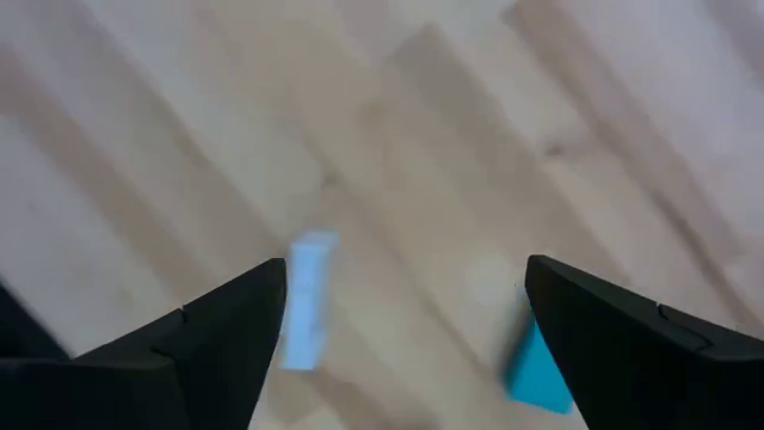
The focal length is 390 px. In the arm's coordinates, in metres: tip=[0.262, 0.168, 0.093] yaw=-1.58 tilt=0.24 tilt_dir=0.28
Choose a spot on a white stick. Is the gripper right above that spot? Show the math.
White stick: at (308, 302)
Spot straight below the gripper: (415, 223)
Gap right in the image: about -0.052 m
Gap up in the image: about -0.033 m
Image right, in the arm's axes = (cos(yaw), sin(yaw)) = (cos(-1.58), sin(-1.58)) = (-0.009, -1.000)
Image up, in the arm's axes = (-sin(yaw), cos(yaw)) = (1.000, -0.009)
Move = gap right * image right + gap up * image up = -0.052 * (-0.009, -1.000) + (-0.033) * (1.000, -0.009) = (-0.033, 0.052) m
New position = tip + move = (0.262, 0.168) + (-0.033, 0.052) = (0.229, 0.220) m
Length of the move = sqrt((-0.033)^2 + 0.052^2) = 0.062 m
Lined up (within 0.02 m)? 0.062 >= 0.02, so no
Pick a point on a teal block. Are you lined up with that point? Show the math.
Teal block: at (538, 373)
Spot straight below the gripper: (415, 223)
Gap right in the image: about 0.067 m
Gap up in the image: about -0.079 m
Image right, in the arm's axes = (cos(yaw), sin(yaw)) = (cos(-1.58), sin(-1.58)) = (-0.009, -1.000)
Image up, in the arm's axes = (-sin(yaw), cos(yaw)) = (1.000, -0.009)
Move = gap right * image right + gap up * image up = 0.067 * (-0.009, -1.000) + (-0.079) * (1.000, -0.009) = (-0.080, -0.066) m
New position = tip + move = (0.262, 0.168) + (-0.080, -0.066) = (0.182, 0.102) m
Length of the move = sqrt((-0.080)^2 + (-0.066)^2) = 0.104 m
Lined up (within 0.02 m)? 0.104 >= 0.02, so no
